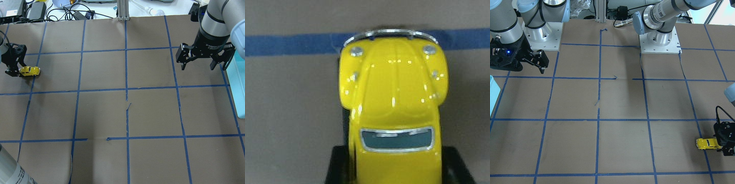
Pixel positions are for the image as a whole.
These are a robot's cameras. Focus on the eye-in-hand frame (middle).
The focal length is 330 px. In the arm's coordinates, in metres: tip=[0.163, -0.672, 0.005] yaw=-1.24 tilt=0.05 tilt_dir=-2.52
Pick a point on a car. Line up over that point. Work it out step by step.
Car: pixel (395, 95)
Spot straight below the gripper: (393, 165)
Offset right in the image ≈ -0.001 m
Offset up in the image ≈ 0.040 m
Image right, in the arm's axes = (cos(yaw), sin(yaw)) = (cos(-1.24), sin(-1.24)) = (0.325, -0.946)
Image up, in the arm's axes = (-sin(yaw), cos(yaw)) = (0.946, 0.325)
Move = offset right * image right + offset up * image up = -0.001 * (0.325, -0.946) + 0.040 * (0.946, 0.325) = (0.038, 0.014) m
Target = tip + move = (0.163, -0.672) + (0.038, 0.014) = (0.201, -0.658) m
Length of the move = sqrt(0.038^2 + 0.014^2) = 0.040 m
Lined up already (within 0.02 m)? 0.040 >= 0.02, so no
